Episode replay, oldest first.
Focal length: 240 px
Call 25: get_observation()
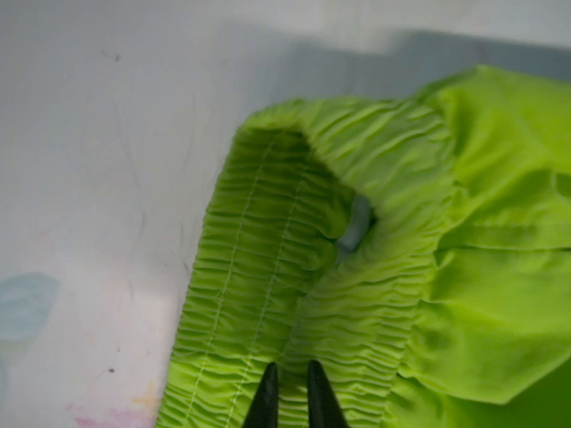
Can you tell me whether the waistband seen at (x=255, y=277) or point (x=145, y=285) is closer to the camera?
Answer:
the waistband seen at (x=255, y=277)
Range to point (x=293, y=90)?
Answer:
11.4 centimeters
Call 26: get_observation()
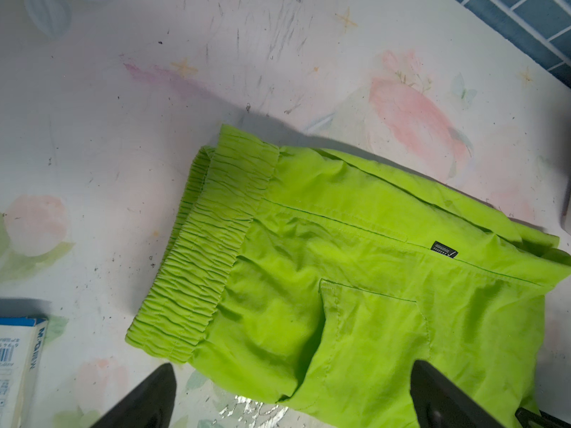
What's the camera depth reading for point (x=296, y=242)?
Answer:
23.8 centimeters
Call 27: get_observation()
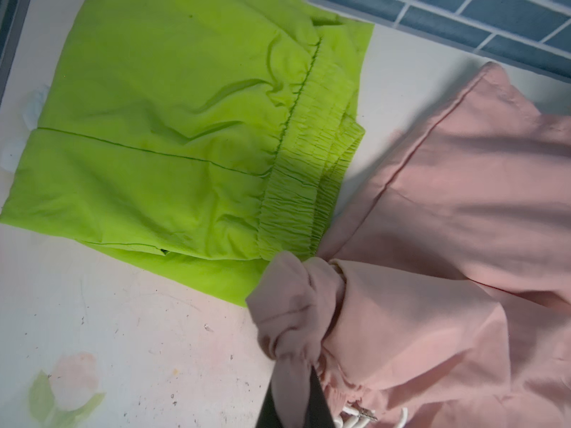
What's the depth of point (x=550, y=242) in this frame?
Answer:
22.5 centimeters
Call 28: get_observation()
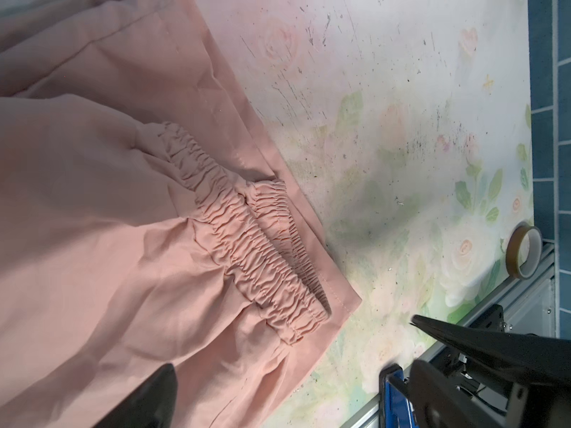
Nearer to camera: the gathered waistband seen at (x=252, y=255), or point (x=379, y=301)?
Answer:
the gathered waistband seen at (x=252, y=255)
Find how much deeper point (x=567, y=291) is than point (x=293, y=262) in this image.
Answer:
28.1 centimeters
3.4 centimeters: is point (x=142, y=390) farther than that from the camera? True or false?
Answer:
true
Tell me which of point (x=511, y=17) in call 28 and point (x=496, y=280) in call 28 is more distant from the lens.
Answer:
point (x=496, y=280) in call 28
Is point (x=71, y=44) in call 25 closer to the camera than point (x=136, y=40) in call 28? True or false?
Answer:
true
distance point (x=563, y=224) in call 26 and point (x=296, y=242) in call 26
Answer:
48.7 centimeters
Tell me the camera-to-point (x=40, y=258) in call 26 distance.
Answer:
19.6 centimeters
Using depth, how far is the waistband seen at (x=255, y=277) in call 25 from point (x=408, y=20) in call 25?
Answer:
12.2 centimeters
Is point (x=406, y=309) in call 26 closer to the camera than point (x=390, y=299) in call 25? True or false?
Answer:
false
